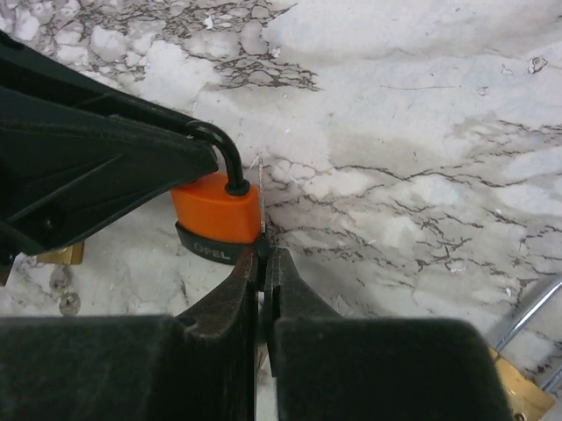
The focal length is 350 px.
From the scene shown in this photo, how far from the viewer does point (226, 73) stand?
0.688 ft

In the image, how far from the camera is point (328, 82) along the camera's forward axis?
18.8 cm

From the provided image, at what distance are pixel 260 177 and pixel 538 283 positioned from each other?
0.139 meters

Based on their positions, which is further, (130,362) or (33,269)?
(33,269)

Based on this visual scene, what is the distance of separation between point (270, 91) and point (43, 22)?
0.705ft

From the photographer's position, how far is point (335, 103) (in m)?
0.185

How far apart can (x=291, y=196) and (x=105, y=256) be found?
0.127 m

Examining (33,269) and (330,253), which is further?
(33,269)

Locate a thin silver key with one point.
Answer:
(262,197)

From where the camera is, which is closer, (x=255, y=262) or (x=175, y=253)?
(x=255, y=262)

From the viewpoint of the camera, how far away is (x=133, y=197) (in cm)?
14.7

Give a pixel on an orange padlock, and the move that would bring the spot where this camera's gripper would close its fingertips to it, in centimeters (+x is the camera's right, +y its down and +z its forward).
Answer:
(217,210), offset (-2.2, -1.9, 0.3)

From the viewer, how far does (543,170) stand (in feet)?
0.491

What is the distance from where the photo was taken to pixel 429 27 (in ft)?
0.574

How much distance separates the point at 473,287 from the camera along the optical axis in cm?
15.2

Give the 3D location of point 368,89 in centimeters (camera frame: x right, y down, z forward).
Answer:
(4.5, -6.5, 18.0)

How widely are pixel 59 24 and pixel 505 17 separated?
0.997 feet

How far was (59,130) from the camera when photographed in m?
0.115

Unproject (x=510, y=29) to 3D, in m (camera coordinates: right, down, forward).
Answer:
(0.109, -0.087, 0.163)
